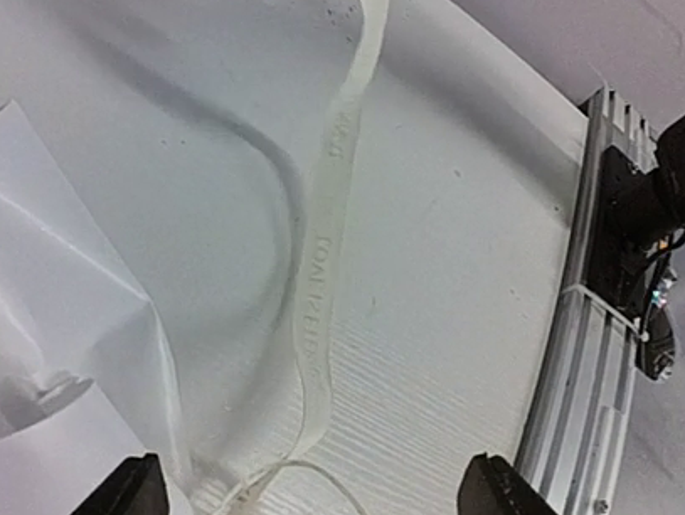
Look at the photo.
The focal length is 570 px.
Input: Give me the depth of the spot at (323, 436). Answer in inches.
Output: About 12.8 in.
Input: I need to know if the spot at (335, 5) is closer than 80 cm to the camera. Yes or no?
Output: Yes.
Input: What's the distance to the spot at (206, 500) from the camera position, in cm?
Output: About 28.1 cm.
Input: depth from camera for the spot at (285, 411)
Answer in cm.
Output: About 32.2 cm.
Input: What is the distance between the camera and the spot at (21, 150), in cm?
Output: About 20.7 cm.
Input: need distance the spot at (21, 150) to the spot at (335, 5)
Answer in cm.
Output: About 35.5 cm.
